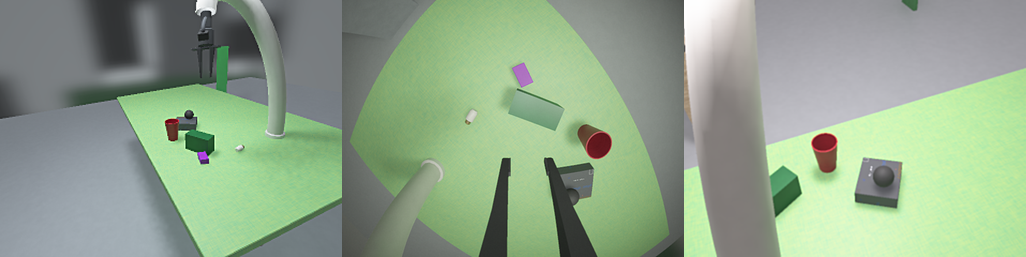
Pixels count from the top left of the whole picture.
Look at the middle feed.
- Left/right offset of the box at <578, 178> with respect to the end effector?
[A] 188 mm to the right
[B] 188 mm to the left
- A
- What is the two-direction offset between the gripper axis and the ball at <573, 195>?
[A] 162 mm to the right, 297 mm up
[B] 162 mm to the right, 297 mm down
[C] 162 mm to the left, 297 mm down
[D] 162 mm to the left, 297 mm up
- B
- Which way is the plug at <471, 116>, left or right of the gripper jaws?
[A] right
[B] left
- B
- Check the distance from my fingertips to the cup at <595, 143>.
[A] 375 mm
[B] 555 mm
[C] 1221 mm
[D] 824 mm
- A
- What's the tool-frame vertical offset between the gripper's line and the box at <578, 178>?
[A] 282 mm up
[B] 282 mm down
- B
